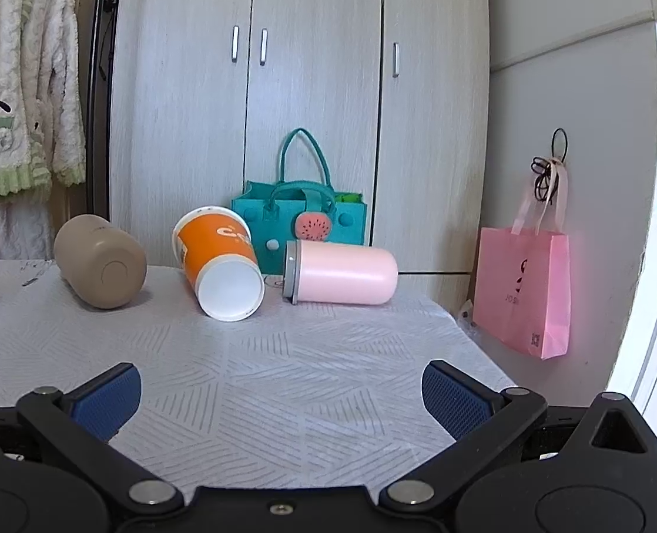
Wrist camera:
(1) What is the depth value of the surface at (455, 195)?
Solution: 122.8 centimeters.
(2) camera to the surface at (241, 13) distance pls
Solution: 97.1 centimeters.
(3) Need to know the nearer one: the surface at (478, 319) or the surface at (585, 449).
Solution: The surface at (585, 449).
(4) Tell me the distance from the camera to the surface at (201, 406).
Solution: 24.7 centimeters.
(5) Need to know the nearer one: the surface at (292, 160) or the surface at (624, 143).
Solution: The surface at (624, 143).
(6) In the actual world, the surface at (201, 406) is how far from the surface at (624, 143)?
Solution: 84.9 centimeters.
